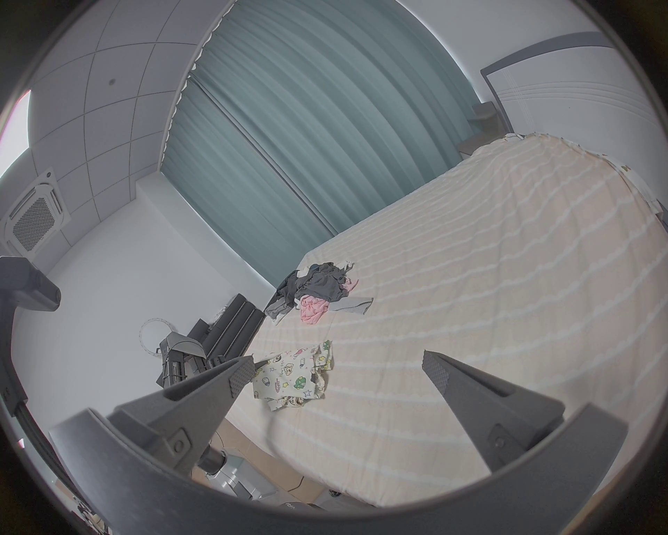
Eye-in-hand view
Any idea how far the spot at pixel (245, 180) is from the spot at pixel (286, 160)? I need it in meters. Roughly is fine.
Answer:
roughly 0.58 m
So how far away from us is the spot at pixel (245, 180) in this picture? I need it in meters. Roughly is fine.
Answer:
roughly 1.75 m
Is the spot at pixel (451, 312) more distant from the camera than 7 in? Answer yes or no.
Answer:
yes
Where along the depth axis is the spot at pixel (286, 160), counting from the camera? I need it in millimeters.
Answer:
roughly 1518 mm
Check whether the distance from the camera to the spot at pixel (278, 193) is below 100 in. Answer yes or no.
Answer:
yes
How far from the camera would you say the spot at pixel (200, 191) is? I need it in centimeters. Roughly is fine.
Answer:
roughly 201 cm
